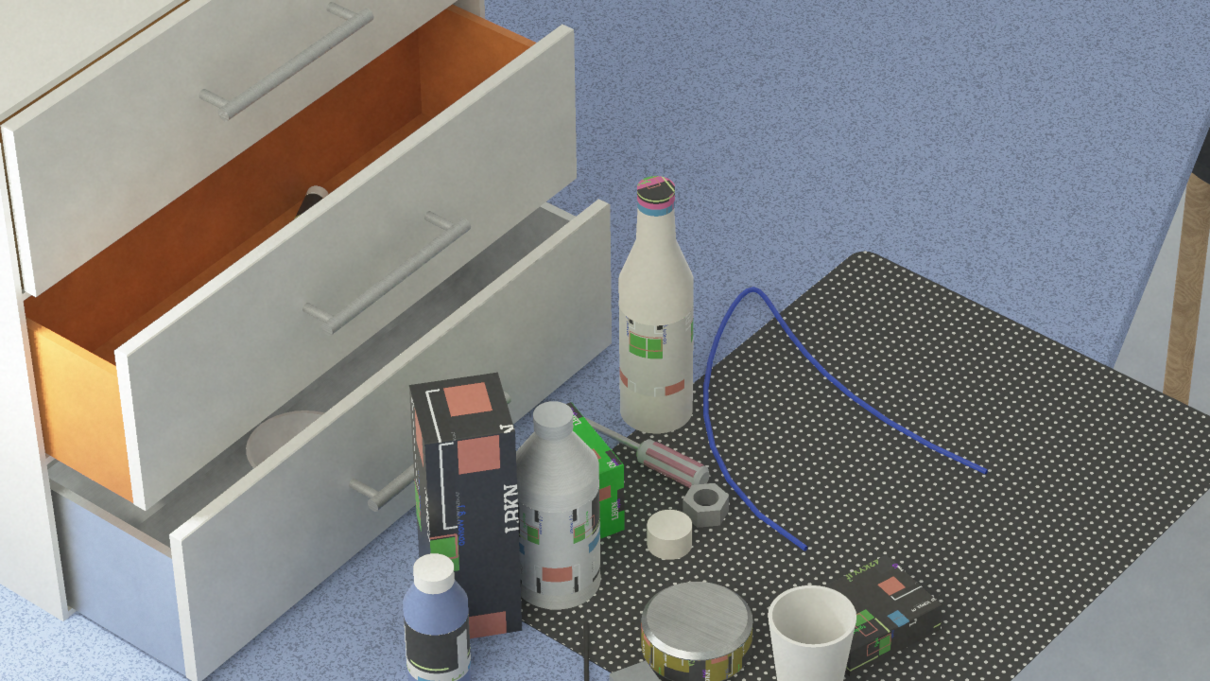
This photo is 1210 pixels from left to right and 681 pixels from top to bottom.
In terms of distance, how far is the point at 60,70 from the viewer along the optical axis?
2.58 metres

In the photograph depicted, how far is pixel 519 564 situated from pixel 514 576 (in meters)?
0.01

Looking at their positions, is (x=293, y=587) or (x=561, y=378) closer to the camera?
(x=293, y=587)

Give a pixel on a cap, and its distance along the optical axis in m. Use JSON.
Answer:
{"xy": [669, 534], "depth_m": 2.879}

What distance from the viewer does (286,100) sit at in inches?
109.60

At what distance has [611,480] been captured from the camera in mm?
2873

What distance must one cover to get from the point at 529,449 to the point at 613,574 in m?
0.16

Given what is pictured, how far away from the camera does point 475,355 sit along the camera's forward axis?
2912 mm

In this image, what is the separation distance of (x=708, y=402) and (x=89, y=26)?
0.67m

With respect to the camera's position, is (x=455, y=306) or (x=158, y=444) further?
(x=455, y=306)

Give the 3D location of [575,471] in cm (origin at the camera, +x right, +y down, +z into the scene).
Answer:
(-2.3, 9.9, 277.1)

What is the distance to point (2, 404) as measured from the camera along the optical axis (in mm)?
2727

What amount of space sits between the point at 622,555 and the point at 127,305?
43.5 cm

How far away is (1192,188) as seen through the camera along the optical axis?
144.01 inches

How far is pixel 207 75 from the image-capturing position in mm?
2691

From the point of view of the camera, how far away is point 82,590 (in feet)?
9.26

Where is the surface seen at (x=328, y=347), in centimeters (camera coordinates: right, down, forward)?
(-21.1, 0.5, 280.2)

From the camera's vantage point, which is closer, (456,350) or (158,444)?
(158,444)

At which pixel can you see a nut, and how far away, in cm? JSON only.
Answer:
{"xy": [706, 497], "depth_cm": 293.2}
